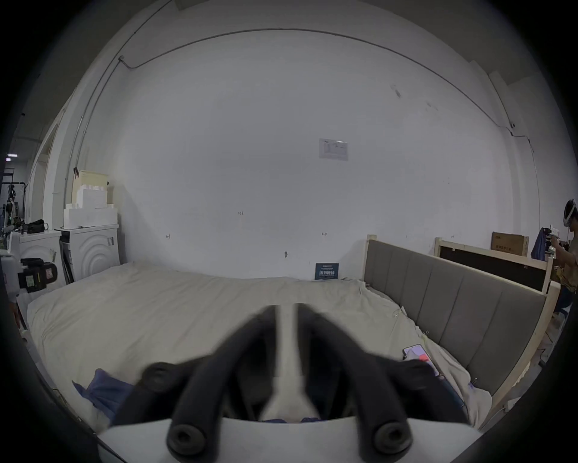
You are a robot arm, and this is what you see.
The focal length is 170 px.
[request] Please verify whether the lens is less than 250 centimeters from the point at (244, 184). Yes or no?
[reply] Yes
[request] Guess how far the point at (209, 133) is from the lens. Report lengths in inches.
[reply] 44.4 inches
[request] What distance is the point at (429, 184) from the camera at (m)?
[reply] 1.199 meters
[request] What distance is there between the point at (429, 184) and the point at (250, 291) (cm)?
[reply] 173.3 centimeters
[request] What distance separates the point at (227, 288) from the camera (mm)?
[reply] 958 millimeters
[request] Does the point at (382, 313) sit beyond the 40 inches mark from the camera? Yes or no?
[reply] No
